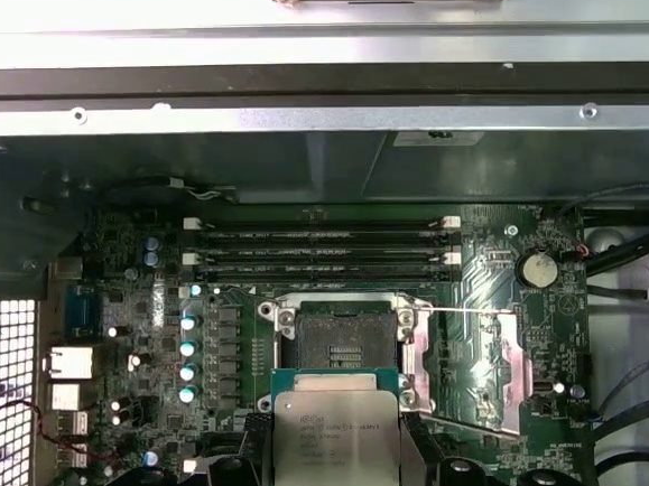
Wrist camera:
Depth-wise, of the spot at (x=286, y=99) and the spot at (x=351, y=332), the nearer is the spot at (x=286, y=99).
Depth-wise, of the spot at (x=276, y=35) and the spot at (x=371, y=95), the nearer is the spot at (x=371, y=95).
Depth-wise, of the spot at (x=37, y=385) and the spot at (x=86, y=237), the nearer is the spot at (x=37, y=385).
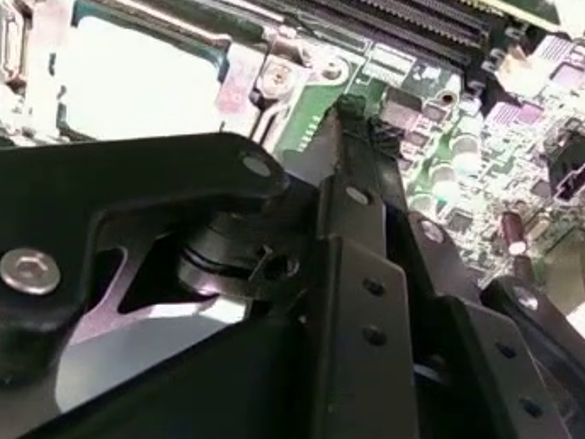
Depth-wise, of the spot at (x=172, y=157) and the spot at (x=53, y=80), the nearer is the spot at (x=172, y=157).
Depth-wise, of the spot at (x=415, y=109) and the spot at (x=68, y=259), the nearer is the spot at (x=68, y=259).
Depth-wise, of the spot at (x=340, y=77) and the spot at (x=393, y=164), the nearer is the spot at (x=393, y=164).
